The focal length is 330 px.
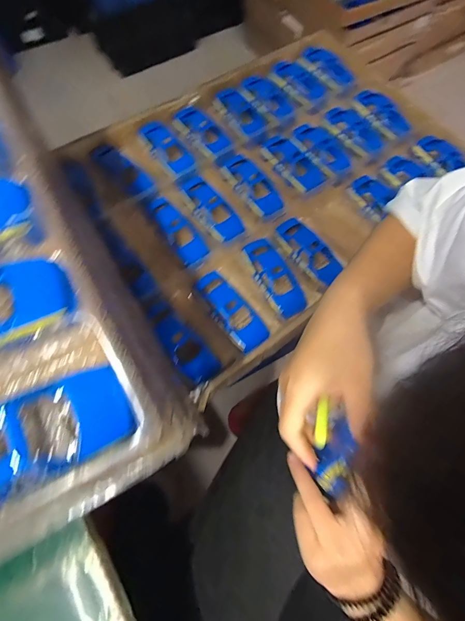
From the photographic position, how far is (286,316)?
0.47 metres

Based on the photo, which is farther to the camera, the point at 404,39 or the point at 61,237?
the point at 404,39

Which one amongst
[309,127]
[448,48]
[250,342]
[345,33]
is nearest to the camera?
[250,342]

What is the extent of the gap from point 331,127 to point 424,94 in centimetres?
133.8

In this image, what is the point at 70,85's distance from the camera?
1.61m

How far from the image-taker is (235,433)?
38.65 inches

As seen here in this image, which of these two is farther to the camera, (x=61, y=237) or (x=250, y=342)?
(x=250, y=342)

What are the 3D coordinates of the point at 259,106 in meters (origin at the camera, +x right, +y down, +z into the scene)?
(0.051, -0.384, 0.621)

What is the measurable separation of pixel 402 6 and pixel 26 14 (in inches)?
62.54

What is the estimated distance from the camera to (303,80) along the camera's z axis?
646mm

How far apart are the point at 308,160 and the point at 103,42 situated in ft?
5.50

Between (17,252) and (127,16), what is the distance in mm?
1931

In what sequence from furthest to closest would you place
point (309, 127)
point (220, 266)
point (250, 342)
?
point (309, 127) > point (220, 266) > point (250, 342)

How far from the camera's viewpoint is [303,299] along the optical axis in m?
0.48

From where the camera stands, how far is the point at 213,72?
1.74 meters

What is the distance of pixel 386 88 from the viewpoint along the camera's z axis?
154.9cm

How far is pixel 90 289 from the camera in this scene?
0.641 feet

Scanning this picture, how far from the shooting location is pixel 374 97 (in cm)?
64.9

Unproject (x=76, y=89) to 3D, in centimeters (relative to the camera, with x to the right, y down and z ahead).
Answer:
(-76.6, -108.5, 162.5)

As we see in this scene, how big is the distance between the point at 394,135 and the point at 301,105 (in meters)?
0.18

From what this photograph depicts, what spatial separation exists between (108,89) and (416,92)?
1490mm

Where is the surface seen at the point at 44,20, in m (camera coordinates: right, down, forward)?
(-0.864, -1.331, 1.516)

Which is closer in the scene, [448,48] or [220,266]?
[220,266]
